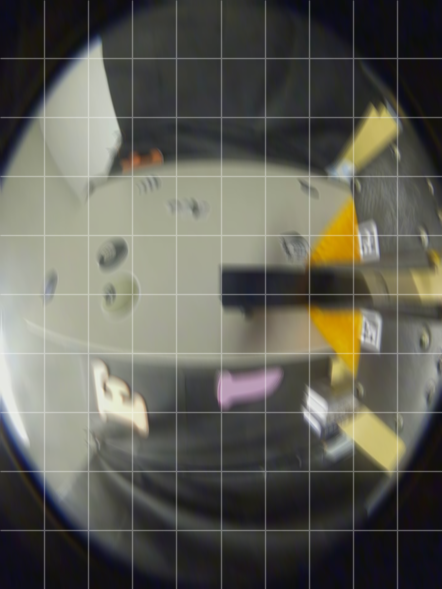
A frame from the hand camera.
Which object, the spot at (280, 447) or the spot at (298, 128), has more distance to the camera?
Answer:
the spot at (298, 128)
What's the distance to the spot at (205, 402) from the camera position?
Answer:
approximately 70.2 cm
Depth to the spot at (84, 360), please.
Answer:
approximately 72.8 cm
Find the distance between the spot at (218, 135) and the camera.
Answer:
approximately 93.8 cm
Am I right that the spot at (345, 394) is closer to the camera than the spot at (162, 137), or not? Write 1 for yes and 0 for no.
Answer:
1
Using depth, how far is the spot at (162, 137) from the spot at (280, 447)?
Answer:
approximately 181.9 cm
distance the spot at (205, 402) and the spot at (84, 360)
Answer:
approximately 70.7 cm
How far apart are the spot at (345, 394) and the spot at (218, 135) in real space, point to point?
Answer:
approximately 141.2 cm
